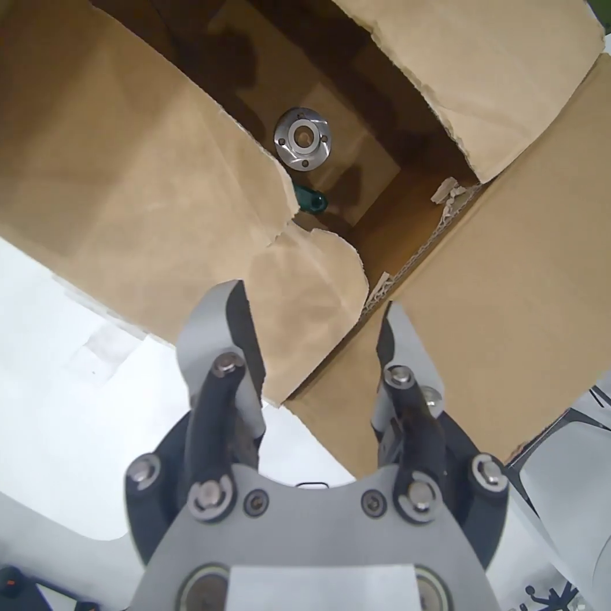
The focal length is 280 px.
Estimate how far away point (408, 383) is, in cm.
8.9
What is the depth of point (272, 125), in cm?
26.6
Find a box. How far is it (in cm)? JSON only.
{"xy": [103, 159], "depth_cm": 12.4}
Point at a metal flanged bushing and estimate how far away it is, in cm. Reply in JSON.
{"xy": [301, 132], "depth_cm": 26.9}
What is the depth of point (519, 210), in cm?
15.2
